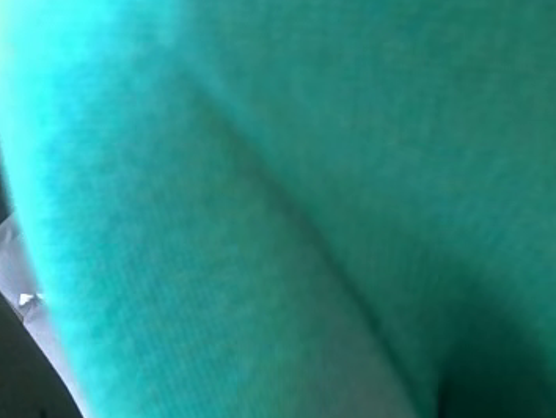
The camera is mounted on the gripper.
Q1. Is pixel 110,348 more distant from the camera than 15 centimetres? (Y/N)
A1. N

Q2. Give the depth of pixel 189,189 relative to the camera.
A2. It's roughly 6 centimetres from the lens.

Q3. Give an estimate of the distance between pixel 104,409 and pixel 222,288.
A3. Around 2 centimetres.

